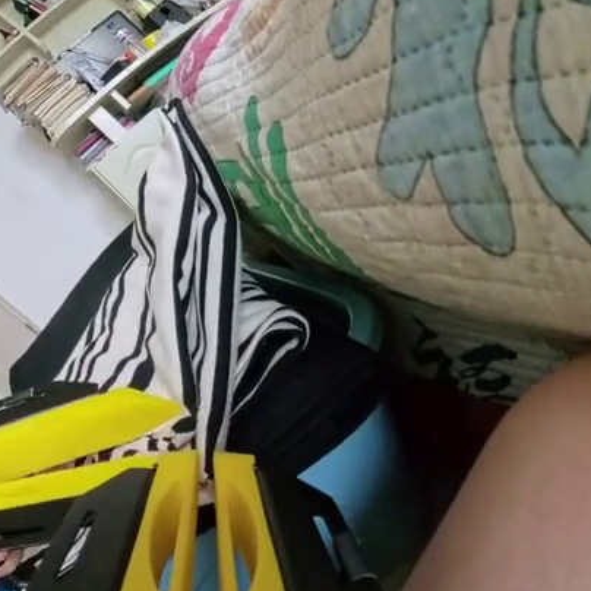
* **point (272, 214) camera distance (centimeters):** 72.4
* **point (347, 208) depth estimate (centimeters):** 51.3
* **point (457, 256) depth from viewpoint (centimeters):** 41.7
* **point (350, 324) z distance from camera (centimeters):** 85.9
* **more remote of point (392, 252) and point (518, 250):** point (392, 252)
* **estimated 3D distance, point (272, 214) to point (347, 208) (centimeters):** 23.4
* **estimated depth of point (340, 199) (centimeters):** 51.3
